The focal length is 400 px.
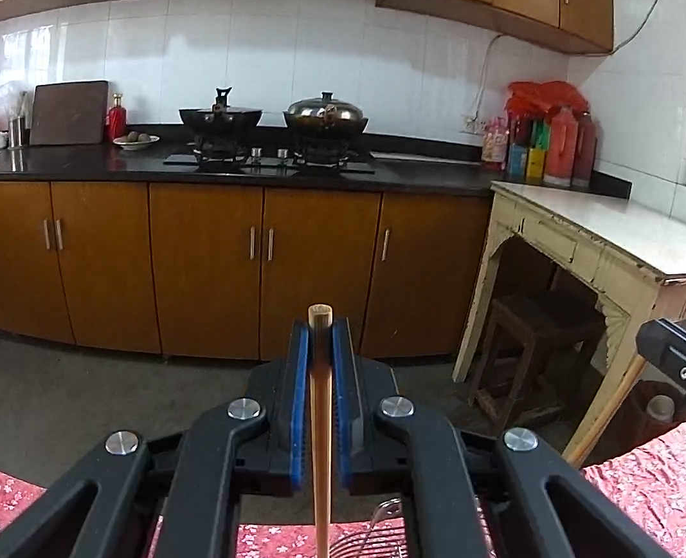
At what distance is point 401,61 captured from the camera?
1.57m

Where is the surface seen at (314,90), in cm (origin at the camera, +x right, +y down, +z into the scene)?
(-11.7, -80.4, 156.4)

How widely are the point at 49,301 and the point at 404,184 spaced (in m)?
1.36

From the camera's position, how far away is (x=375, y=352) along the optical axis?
5.007 feet

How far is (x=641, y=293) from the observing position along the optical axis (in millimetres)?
632

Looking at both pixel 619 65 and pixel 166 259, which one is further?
pixel 619 65

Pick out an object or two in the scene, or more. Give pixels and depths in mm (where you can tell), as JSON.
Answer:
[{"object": "brown chopstick", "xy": [323, 463]}, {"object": "cream side table", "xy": [631, 250], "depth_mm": 668}]

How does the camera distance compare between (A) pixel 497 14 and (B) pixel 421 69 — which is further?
(B) pixel 421 69

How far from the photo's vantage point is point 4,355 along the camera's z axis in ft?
3.77

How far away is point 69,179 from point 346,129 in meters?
0.97

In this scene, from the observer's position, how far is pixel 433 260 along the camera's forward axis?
1.38 m

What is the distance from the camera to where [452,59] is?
1.59 metres

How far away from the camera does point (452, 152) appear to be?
176.6cm

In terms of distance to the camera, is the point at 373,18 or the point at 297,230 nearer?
the point at 297,230

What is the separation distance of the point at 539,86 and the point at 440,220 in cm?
100.6

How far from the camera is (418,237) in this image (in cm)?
132.4

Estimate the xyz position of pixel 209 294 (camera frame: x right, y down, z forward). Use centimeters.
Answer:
(-44.8, 5.8, 129.3)

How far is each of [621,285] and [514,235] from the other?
0.48 m
